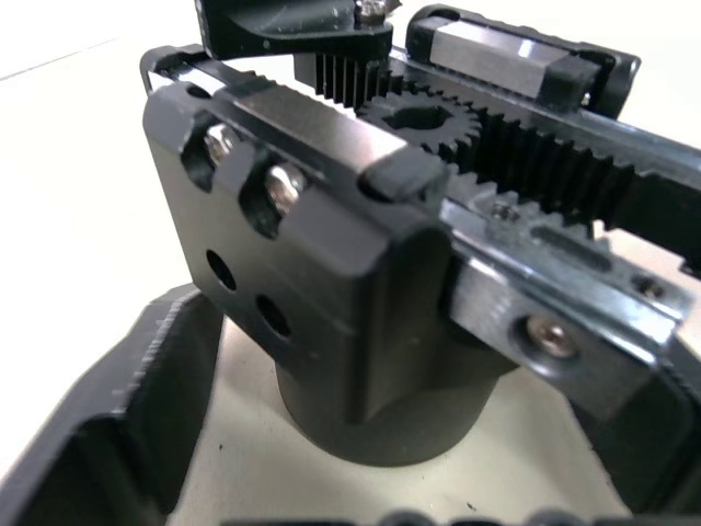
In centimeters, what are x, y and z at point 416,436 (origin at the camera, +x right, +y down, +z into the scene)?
(1.2, 3.1, 7.7)

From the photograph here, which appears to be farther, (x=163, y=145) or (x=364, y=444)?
(x=364, y=444)

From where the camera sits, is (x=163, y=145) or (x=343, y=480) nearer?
(x=163, y=145)

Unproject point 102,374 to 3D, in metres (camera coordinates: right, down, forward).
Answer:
(-0.036, 0.016, 0.062)

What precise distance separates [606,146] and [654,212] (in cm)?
1.1

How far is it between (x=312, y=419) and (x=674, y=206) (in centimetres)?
7.0

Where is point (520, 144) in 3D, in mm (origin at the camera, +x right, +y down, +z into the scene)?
(26, -18, 65)

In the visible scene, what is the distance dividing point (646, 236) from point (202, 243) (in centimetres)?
6.6

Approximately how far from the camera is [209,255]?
0.215 ft

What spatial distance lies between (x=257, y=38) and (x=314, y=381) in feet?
0.184

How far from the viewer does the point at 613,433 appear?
0.071 metres

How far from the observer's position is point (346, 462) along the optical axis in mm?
87

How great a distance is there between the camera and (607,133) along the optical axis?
0.210 ft

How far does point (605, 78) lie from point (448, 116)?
0.093 feet

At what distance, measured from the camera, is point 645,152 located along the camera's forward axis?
6.1cm

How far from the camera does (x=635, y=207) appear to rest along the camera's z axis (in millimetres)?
61

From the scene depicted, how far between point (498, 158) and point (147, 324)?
0.063 metres

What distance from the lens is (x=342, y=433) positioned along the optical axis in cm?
8.0

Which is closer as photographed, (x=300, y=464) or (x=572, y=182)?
(x=572, y=182)

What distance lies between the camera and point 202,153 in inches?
2.37

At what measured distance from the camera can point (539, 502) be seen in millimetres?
81
